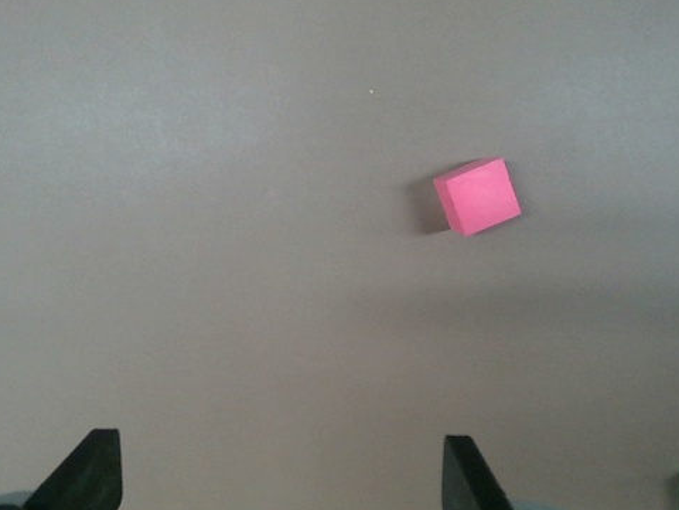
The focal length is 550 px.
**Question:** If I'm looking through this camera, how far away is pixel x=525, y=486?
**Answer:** 0.660 m.

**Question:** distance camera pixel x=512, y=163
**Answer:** 0.596 m.

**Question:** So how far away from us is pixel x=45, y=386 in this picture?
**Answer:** 0.620 m.

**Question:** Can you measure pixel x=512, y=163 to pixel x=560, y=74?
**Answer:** 0.103 m.

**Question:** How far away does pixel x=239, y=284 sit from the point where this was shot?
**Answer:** 0.608 m.

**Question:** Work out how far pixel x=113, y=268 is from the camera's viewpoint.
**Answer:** 0.600 m.

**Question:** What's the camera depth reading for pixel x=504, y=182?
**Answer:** 0.538 m.

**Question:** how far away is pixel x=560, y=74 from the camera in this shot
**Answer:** 0.583 m.

